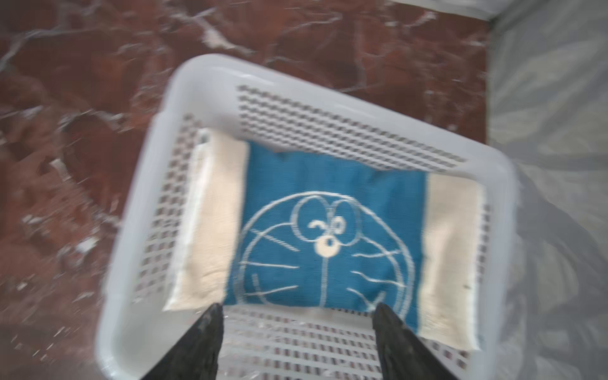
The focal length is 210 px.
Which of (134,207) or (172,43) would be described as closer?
(134,207)

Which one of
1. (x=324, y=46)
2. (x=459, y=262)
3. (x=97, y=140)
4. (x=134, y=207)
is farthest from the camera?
(x=324, y=46)

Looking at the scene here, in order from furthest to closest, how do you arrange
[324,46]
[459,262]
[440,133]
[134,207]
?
[324,46], [459,262], [440,133], [134,207]

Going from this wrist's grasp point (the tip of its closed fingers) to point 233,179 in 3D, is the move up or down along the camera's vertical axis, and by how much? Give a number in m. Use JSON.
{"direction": "up", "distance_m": 0.062}

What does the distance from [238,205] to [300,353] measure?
0.544 feet

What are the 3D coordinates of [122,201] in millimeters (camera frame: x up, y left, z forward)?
(-13, 220, 269)

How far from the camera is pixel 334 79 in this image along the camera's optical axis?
0.317m

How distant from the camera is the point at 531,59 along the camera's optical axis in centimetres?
33.9

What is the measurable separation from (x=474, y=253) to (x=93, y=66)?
0.506 meters

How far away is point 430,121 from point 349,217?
20.8 centimetres

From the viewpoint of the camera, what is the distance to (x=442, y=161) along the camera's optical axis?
255mm

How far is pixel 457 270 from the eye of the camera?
244 millimetres

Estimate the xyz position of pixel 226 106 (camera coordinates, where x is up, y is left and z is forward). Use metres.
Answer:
(0.084, 0.075, 0.228)

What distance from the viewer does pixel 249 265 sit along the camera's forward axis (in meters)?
0.258

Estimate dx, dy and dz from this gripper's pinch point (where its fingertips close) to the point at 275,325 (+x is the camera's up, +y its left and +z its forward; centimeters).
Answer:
(-10.3, 2.5, 16.8)

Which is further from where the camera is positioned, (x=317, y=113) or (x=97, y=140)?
(x=97, y=140)

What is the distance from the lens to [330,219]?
271mm

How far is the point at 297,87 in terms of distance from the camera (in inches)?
7.99

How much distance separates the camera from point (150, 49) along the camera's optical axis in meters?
0.283

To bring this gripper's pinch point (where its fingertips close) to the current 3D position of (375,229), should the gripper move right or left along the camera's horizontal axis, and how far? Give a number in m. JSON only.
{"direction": "right", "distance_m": 0.100}

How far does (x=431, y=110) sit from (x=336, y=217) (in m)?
0.231

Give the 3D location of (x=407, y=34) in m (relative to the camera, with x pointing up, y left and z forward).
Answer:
(0.232, -0.175, 0.339)

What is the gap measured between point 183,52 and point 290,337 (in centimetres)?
36.6

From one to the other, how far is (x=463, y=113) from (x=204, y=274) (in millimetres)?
435

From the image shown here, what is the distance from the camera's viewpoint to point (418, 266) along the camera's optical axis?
0.259 m

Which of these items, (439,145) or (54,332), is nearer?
(439,145)

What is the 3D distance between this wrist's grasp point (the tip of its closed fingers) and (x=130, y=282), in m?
0.157
